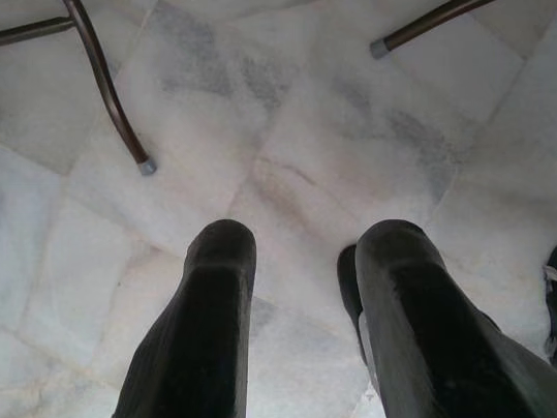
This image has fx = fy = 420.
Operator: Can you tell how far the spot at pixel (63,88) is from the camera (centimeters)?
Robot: The camera is separated from the spot at pixel (63,88) by 67.0 centimeters.
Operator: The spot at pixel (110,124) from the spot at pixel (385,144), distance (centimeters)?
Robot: The vector from the spot at pixel (110,124) to the spot at pixel (385,144) has a length of 42.6 centimeters.
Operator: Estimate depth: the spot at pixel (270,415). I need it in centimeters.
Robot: The spot at pixel (270,415) lies at roughly 62.3 centimeters from the camera.
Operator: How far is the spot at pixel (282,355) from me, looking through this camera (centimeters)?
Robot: From the viewpoint of this photo, the spot at pixel (282,355) is 62.2 centimeters away.
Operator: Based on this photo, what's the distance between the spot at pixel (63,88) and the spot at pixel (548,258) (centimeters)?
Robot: The segment joining the spot at pixel (63,88) and the spot at pixel (548,258) has a length of 77.6 centimeters.
